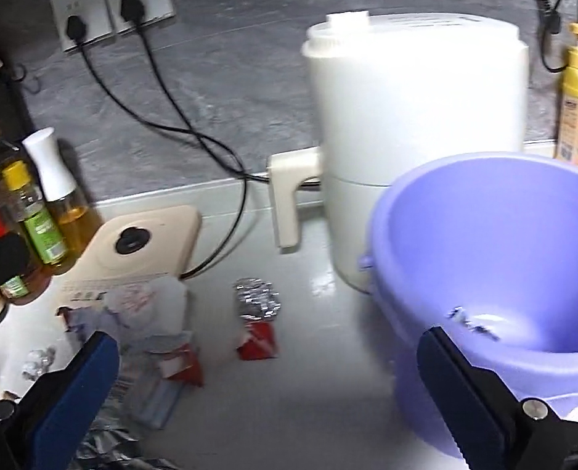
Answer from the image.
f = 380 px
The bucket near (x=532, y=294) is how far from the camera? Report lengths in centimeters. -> 27.6 centimeters
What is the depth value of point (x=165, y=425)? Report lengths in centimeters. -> 29.9 centimeters
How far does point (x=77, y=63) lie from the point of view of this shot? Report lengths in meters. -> 0.444 meters
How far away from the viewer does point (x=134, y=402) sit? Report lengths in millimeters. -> 297 millimeters
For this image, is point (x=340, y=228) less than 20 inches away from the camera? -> Yes
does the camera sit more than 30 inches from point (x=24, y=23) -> No
